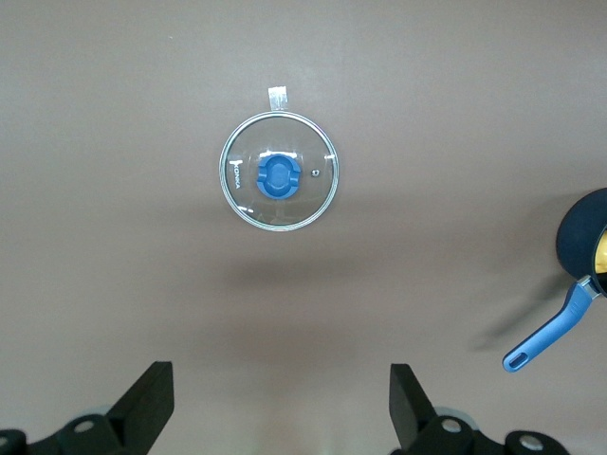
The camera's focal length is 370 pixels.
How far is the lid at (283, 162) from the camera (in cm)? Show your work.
Real size ≈ 17.1 cm
Endpoints: (232, 208), (321, 129)
Apparent size = √((321 − 232)² + (208 − 129)²) = 119 px
Distance from the camera = focal length × real size / apparent size = 370 × 17.1 / 119 = 53.2 cm
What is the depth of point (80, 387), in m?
0.610
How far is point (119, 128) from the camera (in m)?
0.509
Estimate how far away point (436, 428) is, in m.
0.104
